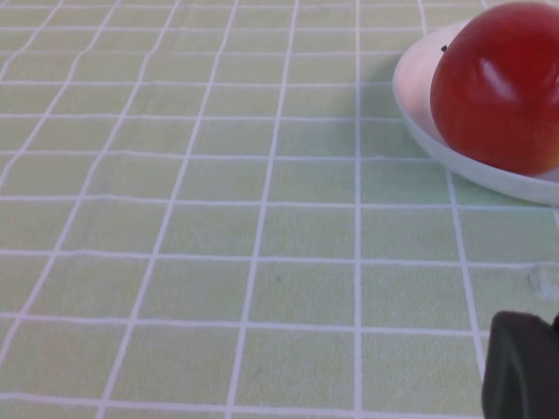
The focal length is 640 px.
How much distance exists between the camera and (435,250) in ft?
0.978

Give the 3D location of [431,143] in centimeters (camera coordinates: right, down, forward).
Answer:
(7.9, -3.4, 33.3)

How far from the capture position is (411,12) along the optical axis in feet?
1.609

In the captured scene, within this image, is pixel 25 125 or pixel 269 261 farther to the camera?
pixel 25 125

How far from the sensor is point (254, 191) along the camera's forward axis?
33.9cm

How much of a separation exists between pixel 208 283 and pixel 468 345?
0.115m

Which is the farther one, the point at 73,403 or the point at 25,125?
the point at 25,125

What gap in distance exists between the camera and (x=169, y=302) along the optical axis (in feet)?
0.932

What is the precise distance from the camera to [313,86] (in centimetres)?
41.6

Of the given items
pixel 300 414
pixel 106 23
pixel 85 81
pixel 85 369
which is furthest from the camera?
pixel 106 23

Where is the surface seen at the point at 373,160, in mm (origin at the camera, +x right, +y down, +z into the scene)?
(52, -27, 353)

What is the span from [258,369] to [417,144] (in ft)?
0.558

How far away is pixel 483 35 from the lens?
0.973 ft

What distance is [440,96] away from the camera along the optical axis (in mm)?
316

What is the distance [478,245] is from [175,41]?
0.281 m

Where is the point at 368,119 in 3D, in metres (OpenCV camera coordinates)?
(0.053, -0.053, 0.383)

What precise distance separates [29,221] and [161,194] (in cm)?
6.7

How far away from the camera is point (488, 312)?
26.8cm

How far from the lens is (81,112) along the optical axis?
409mm

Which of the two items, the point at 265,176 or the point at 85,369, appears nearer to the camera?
the point at 85,369

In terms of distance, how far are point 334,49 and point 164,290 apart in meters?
0.238

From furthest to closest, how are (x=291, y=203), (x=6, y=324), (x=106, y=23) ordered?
(x=106, y=23) > (x=291, y=203) > (x=6, y=324)

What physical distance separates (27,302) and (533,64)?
24.6 centimetres
